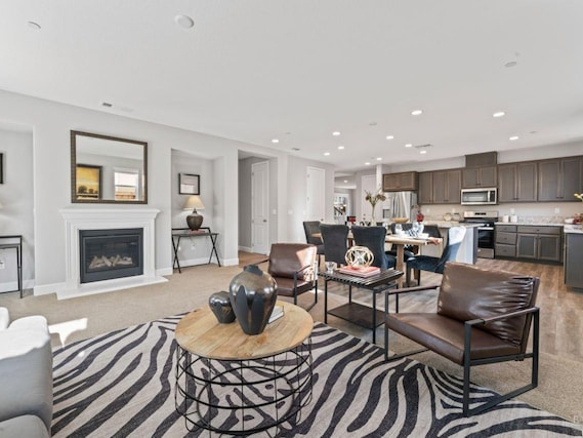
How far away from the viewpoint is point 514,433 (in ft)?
5.06

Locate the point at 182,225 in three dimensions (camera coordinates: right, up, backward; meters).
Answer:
(-2.23, -0.13, -5.81)

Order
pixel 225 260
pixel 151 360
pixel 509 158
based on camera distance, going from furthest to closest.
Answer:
pixel 509 158
pixel 225 260
pixel 151 360

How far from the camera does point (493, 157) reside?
23.3 ft

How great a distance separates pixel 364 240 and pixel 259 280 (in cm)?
248

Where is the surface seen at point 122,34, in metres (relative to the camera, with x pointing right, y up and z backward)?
(-1.45, 1.58, -2.41)

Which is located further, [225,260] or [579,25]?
[225,260]

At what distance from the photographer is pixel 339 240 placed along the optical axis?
3.98 metres

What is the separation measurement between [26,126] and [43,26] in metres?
2.19

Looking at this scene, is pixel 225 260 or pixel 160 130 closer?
pixel 160 130

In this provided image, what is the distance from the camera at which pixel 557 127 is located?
510 centimetres

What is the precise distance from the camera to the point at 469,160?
24.6ft

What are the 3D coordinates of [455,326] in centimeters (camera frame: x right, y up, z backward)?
(114, -75, -201)

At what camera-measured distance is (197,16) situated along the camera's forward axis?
2205 mm

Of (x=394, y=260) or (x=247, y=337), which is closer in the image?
(x=247, y=337)

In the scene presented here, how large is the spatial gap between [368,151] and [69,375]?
264 inches

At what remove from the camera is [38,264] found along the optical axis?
385cm

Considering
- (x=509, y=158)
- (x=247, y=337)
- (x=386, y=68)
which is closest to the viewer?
(x=247, y=337)

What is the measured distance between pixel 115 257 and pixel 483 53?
545 centimetres

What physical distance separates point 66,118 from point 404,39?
176 inches

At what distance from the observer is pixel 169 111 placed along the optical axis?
429 cm

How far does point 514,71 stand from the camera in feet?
10.0

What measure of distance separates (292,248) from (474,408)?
219cm
